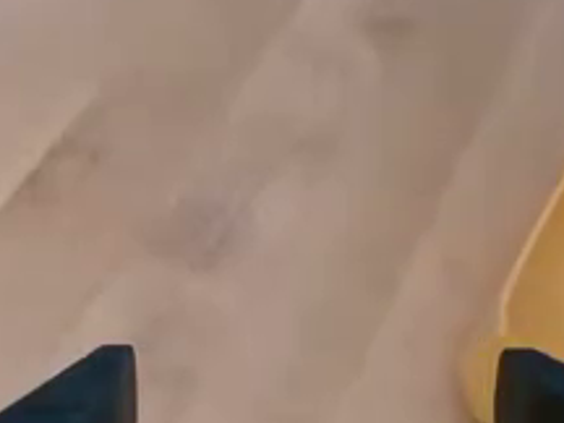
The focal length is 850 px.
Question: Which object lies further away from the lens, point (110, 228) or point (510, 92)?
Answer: Point (510, 92).

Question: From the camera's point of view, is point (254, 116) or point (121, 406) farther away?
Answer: Point (254, 116).

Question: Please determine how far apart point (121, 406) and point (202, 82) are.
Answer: 27 cm.

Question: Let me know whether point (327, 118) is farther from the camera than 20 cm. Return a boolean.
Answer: True

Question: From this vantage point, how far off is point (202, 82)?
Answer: 35 cm.

